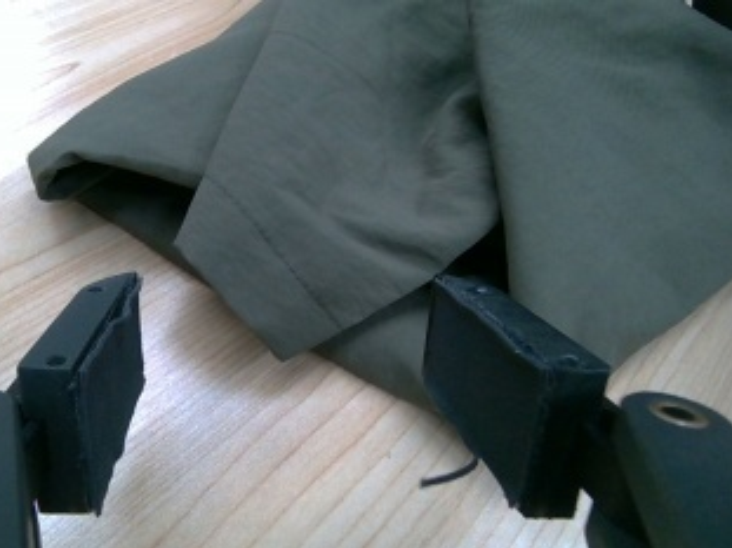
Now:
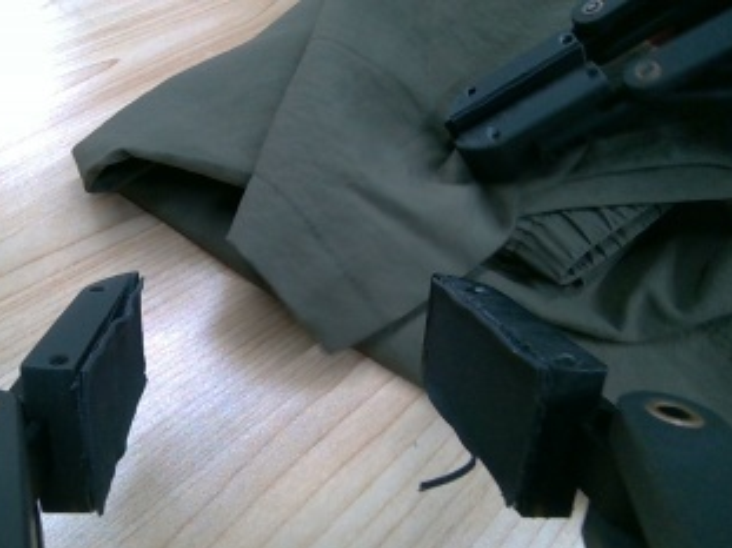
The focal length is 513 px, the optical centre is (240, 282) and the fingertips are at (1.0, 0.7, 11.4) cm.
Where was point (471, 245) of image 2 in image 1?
[433, 250]
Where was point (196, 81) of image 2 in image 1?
[155, 81]
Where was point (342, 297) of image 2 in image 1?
[294, 303]
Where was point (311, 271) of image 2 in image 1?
[261, 276]
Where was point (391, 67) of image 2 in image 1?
[353, 58]
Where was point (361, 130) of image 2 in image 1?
[316, 130]
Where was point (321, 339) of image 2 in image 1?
[272, 348]
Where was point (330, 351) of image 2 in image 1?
[283, 360]
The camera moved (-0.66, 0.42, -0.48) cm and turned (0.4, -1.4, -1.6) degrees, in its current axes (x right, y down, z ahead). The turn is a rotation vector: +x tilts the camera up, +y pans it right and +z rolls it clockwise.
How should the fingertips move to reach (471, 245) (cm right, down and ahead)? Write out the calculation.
In image 1: (433, 250)
Lens distortion: small, but the point shifts too little to triangulate reliably
Estimated depth ≈ 13.7 cm
Right of the camera = (x - centre x) × depth / focal length = (471 - 240) × 13.7 / 513 = 6.2 cm
Down from the camera = (y - centre y) × depth / focal length = (245 - 282) × 13.7 / 513 = -1.0 cm
Offset = (right, down, depth) - fingertips = (6.2, -1.0, 13.7) - (1.0, 0.7, 11.4) = (5.2, -1.7, 2.3) cm
Is that point where the fingertips would close? no
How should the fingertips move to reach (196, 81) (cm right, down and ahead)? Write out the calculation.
In image 1: (155, 81)
Lens distortion: small
Corrected for the turn = (155, 81) rotated by (-0.4, 1.4, 1.6) degrees = (174, 84)
Shift in x = 174 - 196 = -22 px
Pixels from centre = 174 - 240 = -66 px
Depth = (focal length × move right - pixels from centre × move ahead) / shift = (513 × (-0.66) - (-66) × (-0.48)) / (-22) = (-338.58 - 31.68) / (-22) = -370.26 / (-22) = 16.8 cm
Right of the camera = (x - centre x) × depth / focal length = (196 - 240) × 16.8 / 513 = -1.4 cm
Down from the camera = (y - centre y) × depth / focal length = (81 - 282) × 16.8 / 513 = -6.6 cm
Offset = (right, down, depth) - fingertips = (-1.4, -6.6, 16.8) - (1.0, 0.7, 11.4) = (-2.4, -7.3, 5.4) cm
Is that point where the fingertips would close? no
